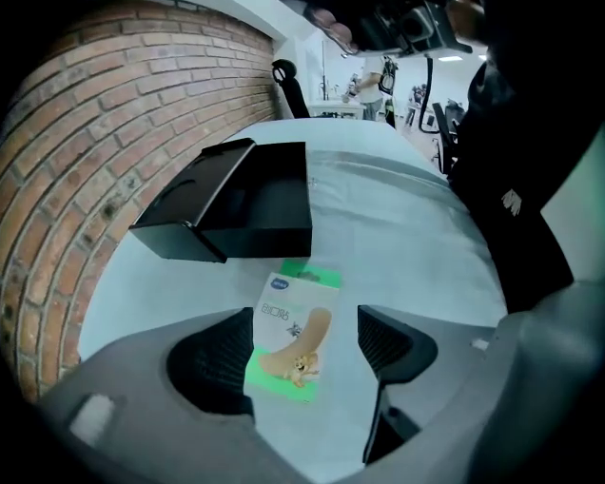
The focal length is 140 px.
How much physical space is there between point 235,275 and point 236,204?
0.112m

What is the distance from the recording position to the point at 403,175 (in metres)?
0.239

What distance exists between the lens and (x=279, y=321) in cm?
13.2

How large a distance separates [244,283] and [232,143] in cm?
28.6

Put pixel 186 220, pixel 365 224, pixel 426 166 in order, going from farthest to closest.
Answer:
pixel 426 166, pixel 365 224, pixel 186 220

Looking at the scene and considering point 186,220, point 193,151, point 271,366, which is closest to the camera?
point 271,366

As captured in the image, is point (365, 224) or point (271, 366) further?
point (365, 224)

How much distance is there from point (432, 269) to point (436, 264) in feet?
0.037

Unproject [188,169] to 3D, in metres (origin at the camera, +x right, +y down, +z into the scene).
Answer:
(-0.221, -0.139, 0.217)

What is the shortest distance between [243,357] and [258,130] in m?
0.793

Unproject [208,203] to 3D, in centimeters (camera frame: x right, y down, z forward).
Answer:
(-10.9, -4.5, 14.6)

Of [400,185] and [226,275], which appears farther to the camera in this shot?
[400,185]

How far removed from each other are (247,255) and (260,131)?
653mm

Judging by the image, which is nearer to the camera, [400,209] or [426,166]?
[400,209]

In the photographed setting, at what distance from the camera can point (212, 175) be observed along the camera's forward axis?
0.616ft

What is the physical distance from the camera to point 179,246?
0.153 metres

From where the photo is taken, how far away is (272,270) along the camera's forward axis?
0.541 feet

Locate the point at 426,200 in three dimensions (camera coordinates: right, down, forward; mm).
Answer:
(232, -77, 211)

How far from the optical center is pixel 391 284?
14.2 cm

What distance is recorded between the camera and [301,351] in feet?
0.375

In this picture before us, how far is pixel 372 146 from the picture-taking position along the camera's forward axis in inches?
13.56

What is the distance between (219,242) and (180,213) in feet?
0.213

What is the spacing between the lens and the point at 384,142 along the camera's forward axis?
0.368 m
